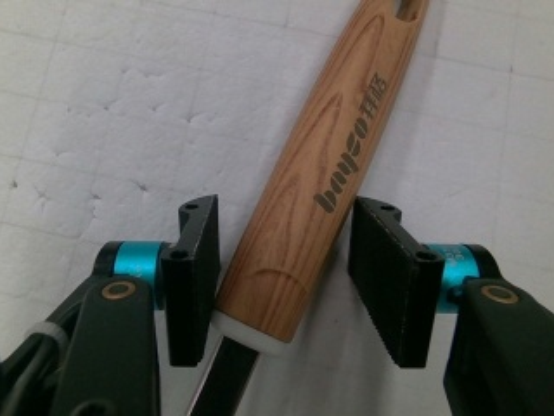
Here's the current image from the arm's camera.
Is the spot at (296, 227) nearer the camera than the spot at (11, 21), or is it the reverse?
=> the spot at (296, 227)
